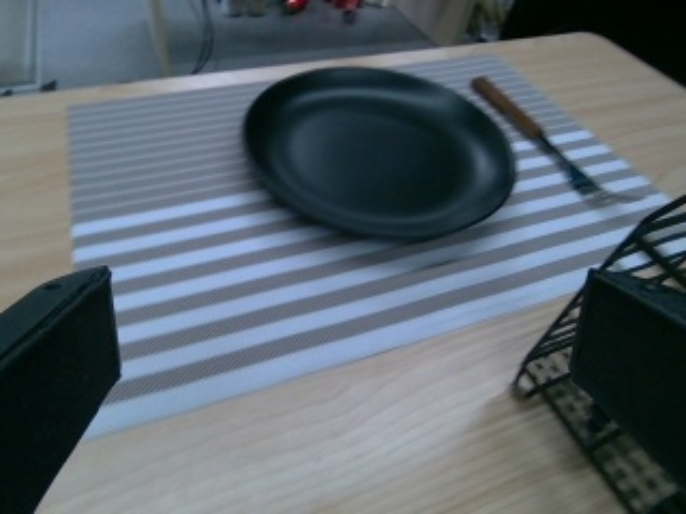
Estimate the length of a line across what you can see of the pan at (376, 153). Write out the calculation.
Real span ≈ 20.5 cm
Edge pixels: (247, 154), (511, 154)
Apparent span = 511 - 247 = 264 px
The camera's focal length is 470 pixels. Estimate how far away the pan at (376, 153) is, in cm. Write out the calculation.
Depth = focal length × real span / apparent span = 470 × 20.5 / 264 = 36.5 cm
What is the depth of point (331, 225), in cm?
31.1
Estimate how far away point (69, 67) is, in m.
1.752
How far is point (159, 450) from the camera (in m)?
0.229
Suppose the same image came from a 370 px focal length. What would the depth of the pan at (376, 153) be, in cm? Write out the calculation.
Depth = focal length × real span / apparent span = 370 × 20.5 / 264 = 28.7 cm
